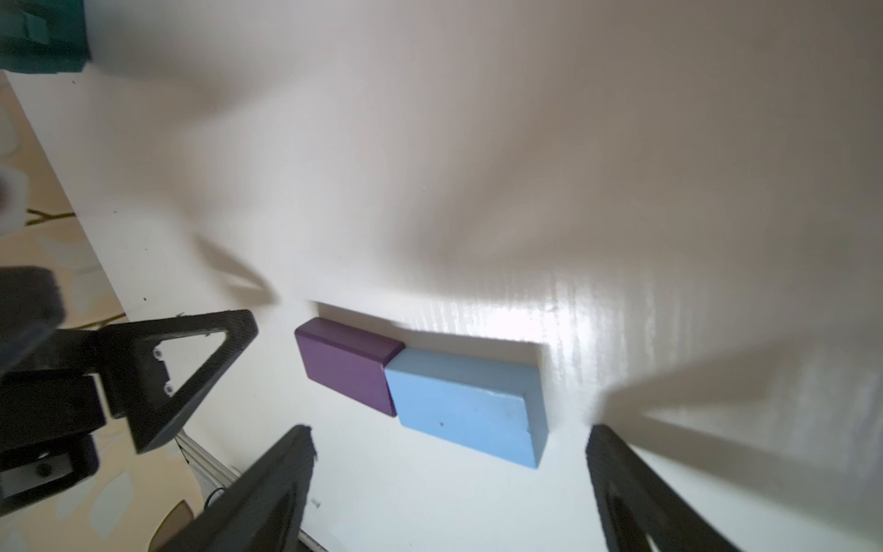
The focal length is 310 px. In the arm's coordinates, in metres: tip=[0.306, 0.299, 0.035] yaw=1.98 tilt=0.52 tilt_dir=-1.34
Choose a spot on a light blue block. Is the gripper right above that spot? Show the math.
Light blue block: pixel (467, 406)
Going straight down, the gripper lands at: (468, 413)
Gap right in the image ≈ 0.000 m
Gap up in the image ≈ 0.002 m
Image right, in the arm's axes = (cos(yaw), sin(yaw)) = (cos(1.98), sin(1.98)) = (-0.398, 0.917)
Image up, in the arm's axes = (-sin(yaw), cos(yaw)) = (-0.917, -0.398)
Move = gap right · image right + gap up · image up = 0.000 · (-0.398, 0.917) + 0.002 · (-0.917, -0.398) = (-0.002, -0.001) m
Goal = tip + move = (0.306, 0.299) + (-0.002, -0.001) = (0.304, 0.298) m
Distance to move = √((-0.002)² + (-0.001)²) = 0.002 m
Lined up (within 0.02 m)? 0.002 < 0.02, so yes
